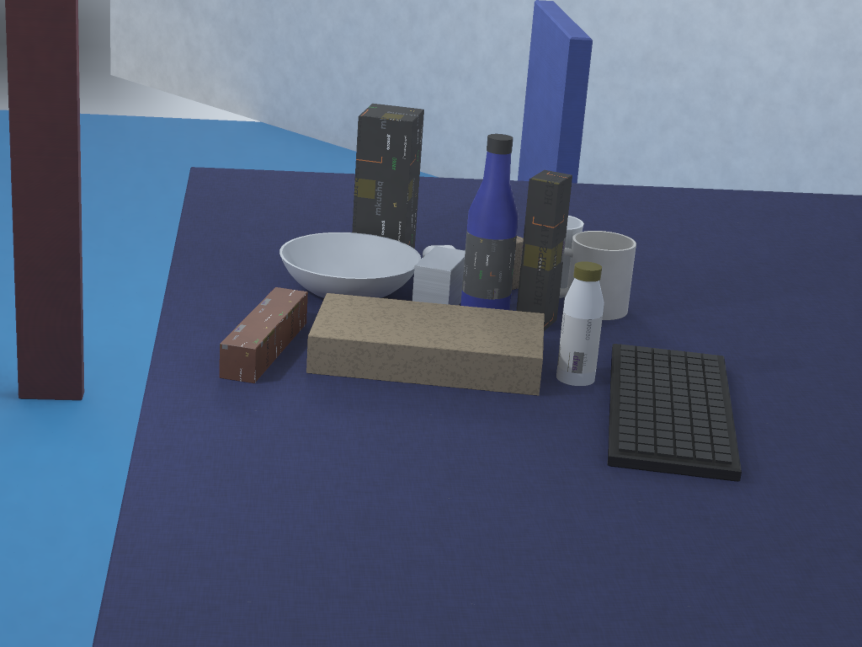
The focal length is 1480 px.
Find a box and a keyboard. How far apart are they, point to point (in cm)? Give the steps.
Box: pixel (263, 335), depth ≈ 161.4 cm
Keyboard: pixel (672, 414), depth ≈ 156.3 cm
Offset across the image ≈ 44.4 cm
Depth offset = 161.4 − 156.3 = 5.1 cm
Total distance = √(offset across the image² + depth offset²) = √(44.4² + 5.1²) = 44.7 cm
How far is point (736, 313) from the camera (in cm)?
190.4
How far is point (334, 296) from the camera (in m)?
1.733
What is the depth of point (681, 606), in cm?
123.5
